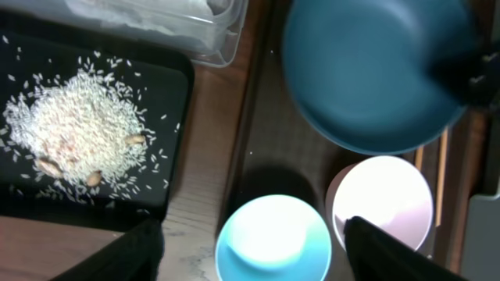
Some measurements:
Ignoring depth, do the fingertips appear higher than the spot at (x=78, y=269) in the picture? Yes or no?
yes
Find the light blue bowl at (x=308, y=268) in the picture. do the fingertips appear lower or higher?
higher
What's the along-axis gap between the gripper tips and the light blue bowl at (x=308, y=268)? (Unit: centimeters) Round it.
around 12 cm
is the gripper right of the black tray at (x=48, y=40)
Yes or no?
yes
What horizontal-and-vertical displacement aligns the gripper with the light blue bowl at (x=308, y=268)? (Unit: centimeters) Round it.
6 cm to the right, then 17 cm down
